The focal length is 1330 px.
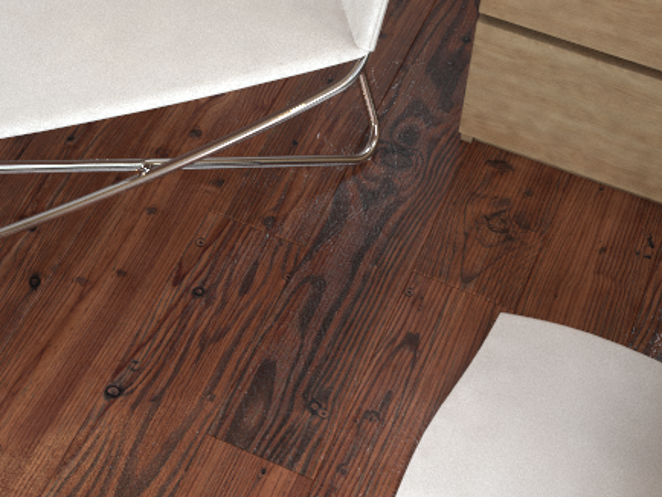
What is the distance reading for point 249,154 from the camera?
175cm

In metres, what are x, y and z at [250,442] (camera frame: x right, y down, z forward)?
(-0.09, 0.22, 1.53)

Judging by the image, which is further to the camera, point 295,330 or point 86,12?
point 295,330

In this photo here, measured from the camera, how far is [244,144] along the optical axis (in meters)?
1.76

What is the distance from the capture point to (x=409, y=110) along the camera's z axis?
1.80 m

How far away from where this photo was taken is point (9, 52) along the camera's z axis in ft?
4.70

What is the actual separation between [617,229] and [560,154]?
4.7 inches

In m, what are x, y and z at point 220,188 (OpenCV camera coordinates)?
(-0.14, -0.08, 1.72)

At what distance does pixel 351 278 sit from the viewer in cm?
165

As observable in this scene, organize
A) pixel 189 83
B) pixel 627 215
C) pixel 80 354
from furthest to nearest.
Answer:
pixel 627 215 → pixel 80 354 → pixel 189 83

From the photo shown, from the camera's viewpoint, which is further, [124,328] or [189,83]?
[124,328]

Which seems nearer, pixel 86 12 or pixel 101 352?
pixel 86 12

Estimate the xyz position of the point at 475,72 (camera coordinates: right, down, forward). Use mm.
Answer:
(176, -217, 1628)

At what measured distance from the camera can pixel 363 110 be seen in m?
1.80

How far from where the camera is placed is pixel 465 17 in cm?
189

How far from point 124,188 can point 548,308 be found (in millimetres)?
532

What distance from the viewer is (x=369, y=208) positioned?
1.71 m

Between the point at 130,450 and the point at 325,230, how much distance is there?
0.37m

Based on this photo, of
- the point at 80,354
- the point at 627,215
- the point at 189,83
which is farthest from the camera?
the point at 627,215

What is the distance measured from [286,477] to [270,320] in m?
0.20

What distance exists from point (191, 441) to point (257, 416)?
80mm

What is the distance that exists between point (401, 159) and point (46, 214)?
48 centimetres

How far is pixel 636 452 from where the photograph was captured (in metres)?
1.52
